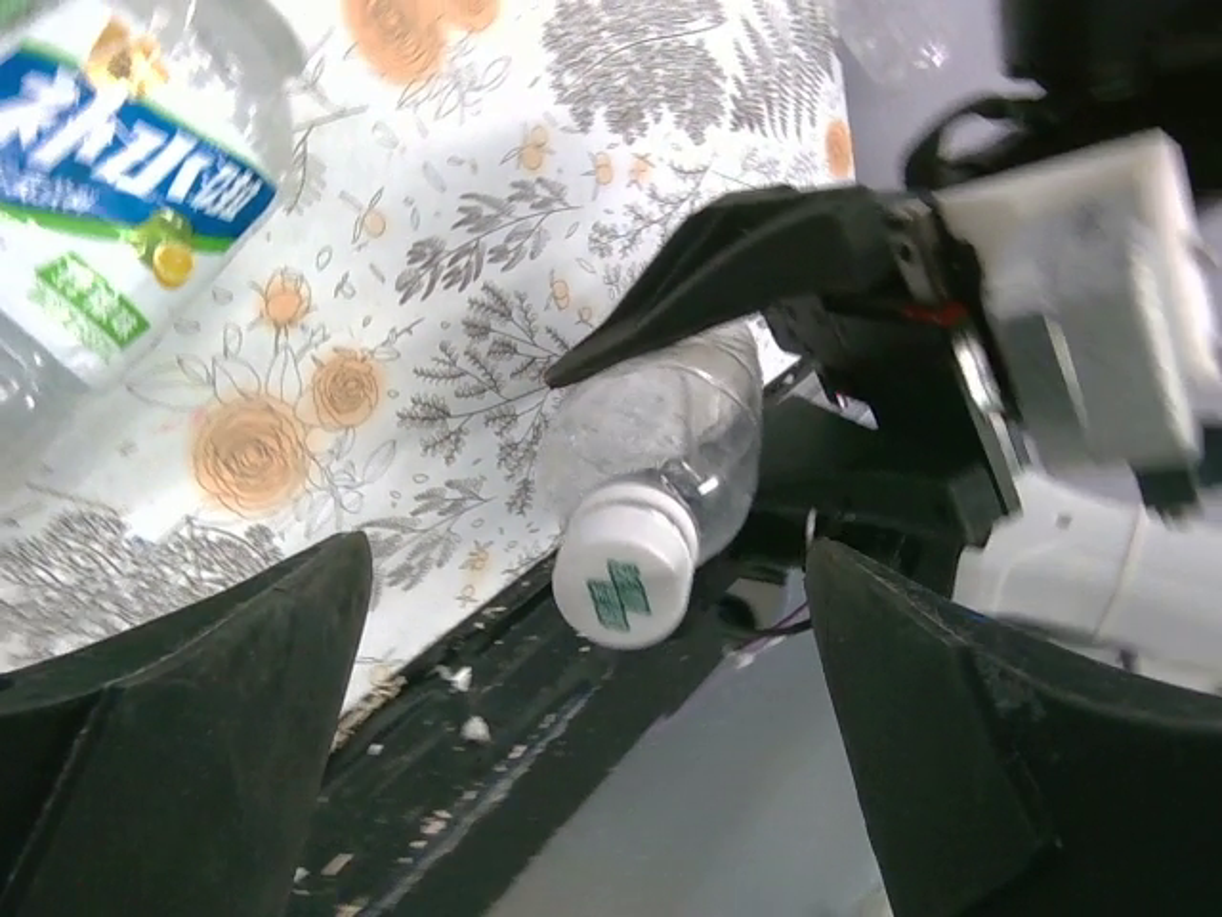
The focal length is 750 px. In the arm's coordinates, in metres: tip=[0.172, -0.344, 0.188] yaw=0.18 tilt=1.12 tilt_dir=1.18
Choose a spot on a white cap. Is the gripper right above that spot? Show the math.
White cap: at (631, 545)
Going straight down, the gripper lands at: (244, 509)
Offset right in the image ≈ 0.009 m
Offset up in the image ≈ 0.001 m
Image right, in the arm's axes = (cos(yaw), sin(yaw)) = (cos(0.18), sin(0.18)) = (0.984, 0.179)
Image up, in the arm's axes = (-sin(yaw), cos(yaw)) = (-0.179, 0.984)
Move = offset right × image right + offset up × image up = 0.009 × (0.984, 0.179) + 0.001 × (-0.179, 0.984) = (0.009, 0.003) m
New position = tip + move = (0.172, -0.344) + (0.009, 0.003) = (0.181, -0.341) m
Distance to move = √(0.009² + 0.003²) = 0.009 m
Lined up (within 0.02 m)? 0.009 < 0.02, so yes
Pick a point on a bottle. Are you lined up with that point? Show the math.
Bottle: at (652, 447)
Going straight down, the gripper lands at: (244, 509)
Offset right in the image ≈ 0.036 m
Offset up in the image ≈ 0.022 m
Image right, in the arm's axes = (cos(yaw), sin(yaw)) = (cos(0.18), sin(0.18)) = (0.984, 0.179)
Image up, in the arm's axes = (-sin(yaw), cos(yaw)) = (-0.179, 0.984)
Move = offset right × image right + offset up × image up = 0.036 × (0.984, 0.179) + 0.022 × (-0.179, 0.984) = (0.031, 0.028) m
New position = tip + move = (0.172, -0.344) + (0.031, 0.028) = (0.203, -0.316) m
Distance to move = √(0.031² + 0.028²) = 0.042 m
Lined up (within 0.02 m)? 0.042 ≥ 0.02, so no
